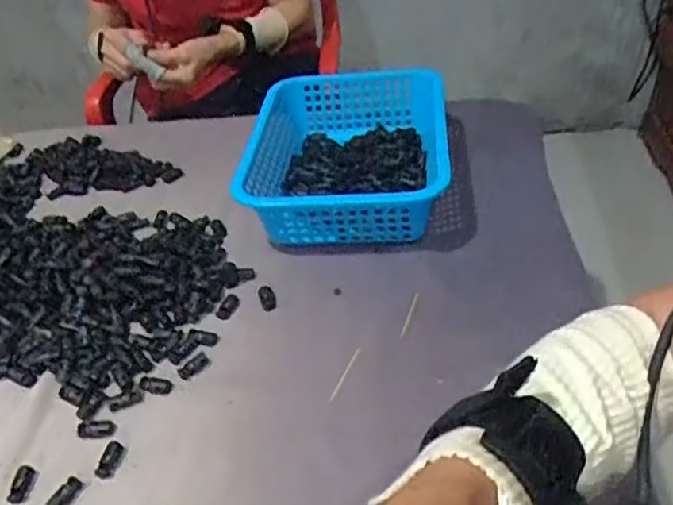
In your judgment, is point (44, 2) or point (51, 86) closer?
point (44, 2)

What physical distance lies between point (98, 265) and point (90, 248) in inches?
1.97

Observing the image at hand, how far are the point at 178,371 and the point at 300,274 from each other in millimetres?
153

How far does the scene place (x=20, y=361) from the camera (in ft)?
1.90

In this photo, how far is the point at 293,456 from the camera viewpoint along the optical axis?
0.48m

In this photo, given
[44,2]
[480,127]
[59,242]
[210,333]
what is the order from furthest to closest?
[44,2] > [480,127] > [59,242] > [210,333]

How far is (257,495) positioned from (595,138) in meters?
1.83

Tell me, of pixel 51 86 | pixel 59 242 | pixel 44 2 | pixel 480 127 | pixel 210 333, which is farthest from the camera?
pixel 51 86

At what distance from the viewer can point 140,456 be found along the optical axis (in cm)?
49.5

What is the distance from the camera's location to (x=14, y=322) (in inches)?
24.53

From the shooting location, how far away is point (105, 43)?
39.16 inches

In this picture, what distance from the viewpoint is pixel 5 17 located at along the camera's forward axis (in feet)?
5.65

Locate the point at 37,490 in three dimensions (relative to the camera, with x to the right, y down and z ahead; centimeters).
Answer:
(-22.6, 18.0, 47.9)

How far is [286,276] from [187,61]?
454 mm

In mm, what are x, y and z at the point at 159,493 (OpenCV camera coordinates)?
(-131, 179, 469)

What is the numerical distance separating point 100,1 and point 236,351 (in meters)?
0.83

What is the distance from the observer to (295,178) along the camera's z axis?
0.74 m

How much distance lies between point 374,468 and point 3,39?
177.0cm

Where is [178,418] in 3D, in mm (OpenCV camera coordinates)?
(-129, 136, 520)

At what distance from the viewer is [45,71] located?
1.81m

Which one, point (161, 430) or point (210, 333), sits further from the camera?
point (210, 333)

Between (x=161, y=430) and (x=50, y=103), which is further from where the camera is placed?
(x=50, y=103)

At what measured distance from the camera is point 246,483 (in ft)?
1.54
